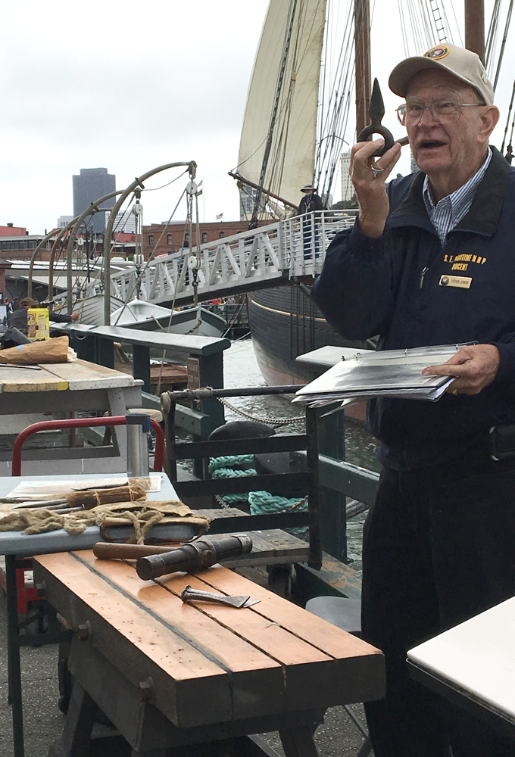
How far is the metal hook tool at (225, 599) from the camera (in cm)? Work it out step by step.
Edges: (181, 592), (259, 602)
Actual size across the view ≈ 17.1 cm
Size in pixels = √((259 − 181)² + (602 − 592)²) = 79 px
Focal length ≈ 850 px
Distance from the camera = focal length × actual size / size in pixels = 850 × 17.1 / 79 = 184.0 cm
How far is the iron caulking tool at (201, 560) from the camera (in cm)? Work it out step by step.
Edges: (136, 571), (252, 542)
Actual size across the view ≈ 28.6 cm
Size in pixels = √((252 − 136)² + (571 − 542)²) = 120 px
Distance from the camera = focal length × actual size / size in pixels = 850 × 28.6 / 120 = 202.6 cm
